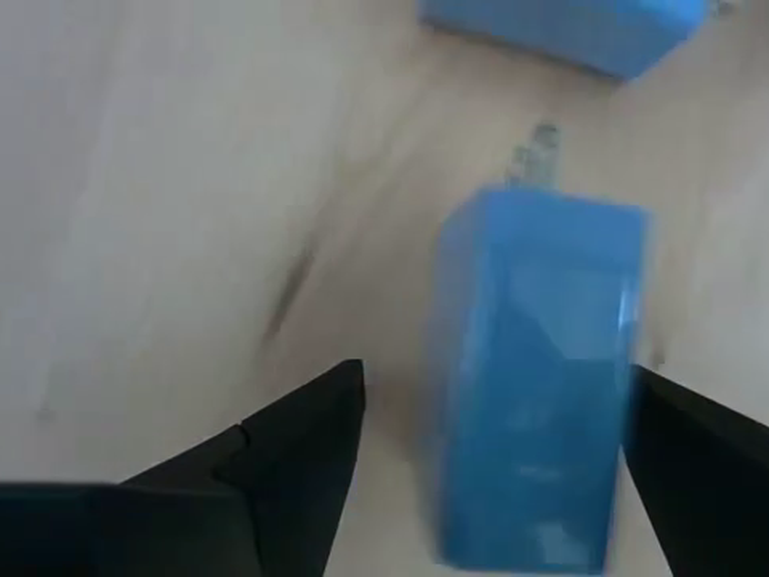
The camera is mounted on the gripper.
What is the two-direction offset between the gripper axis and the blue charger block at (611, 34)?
right 26 mm / up 70 mm
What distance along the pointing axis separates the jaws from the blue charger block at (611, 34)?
24 mm
